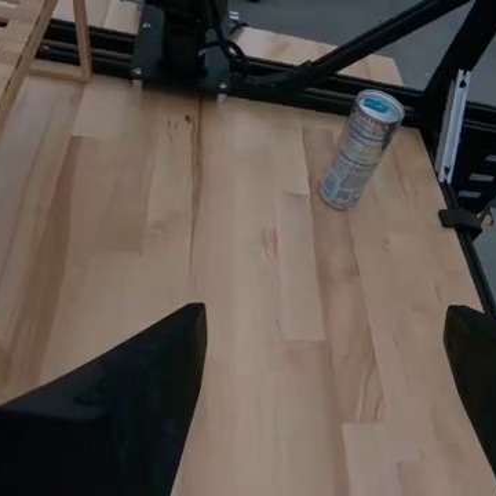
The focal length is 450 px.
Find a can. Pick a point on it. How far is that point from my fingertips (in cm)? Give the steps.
Where the fingertips would meet: pixel (337, 330), depth ~ 11.0 cm
Can: pixel (378, 110), depth ~ 45.2 cm
Ahead = object depth - fingertip depth = 45.2 - 11.0 = 34.2 cm
Right of the fingertips ~ 7.3 cm
Down from the fingertips ~ -16.2 cm
Straight-line distance = sqrt(ahead**2 + right**2 + down**2) = sqrt(34.2**2 + 7.3**2 + (-16.2)**2) = 38.5 cm
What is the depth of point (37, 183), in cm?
45.1
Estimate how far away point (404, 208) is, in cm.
58.1
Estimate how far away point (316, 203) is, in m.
0.542
